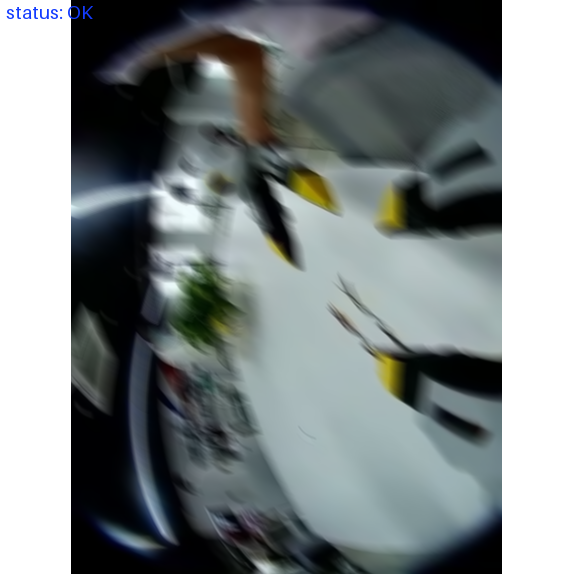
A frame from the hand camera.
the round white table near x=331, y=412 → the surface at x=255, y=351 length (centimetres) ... 48.4
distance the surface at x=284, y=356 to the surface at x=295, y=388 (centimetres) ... 9.9
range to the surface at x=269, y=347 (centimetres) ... 59.6
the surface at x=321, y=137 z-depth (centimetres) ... 24.9
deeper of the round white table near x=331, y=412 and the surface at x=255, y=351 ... surface at x=255, y=351
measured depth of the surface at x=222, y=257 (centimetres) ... 169.2
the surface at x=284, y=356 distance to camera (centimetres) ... 50.3
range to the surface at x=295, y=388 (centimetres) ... 44.0
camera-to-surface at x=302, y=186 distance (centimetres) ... 15.5
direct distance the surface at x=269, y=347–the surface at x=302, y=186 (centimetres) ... 53.3
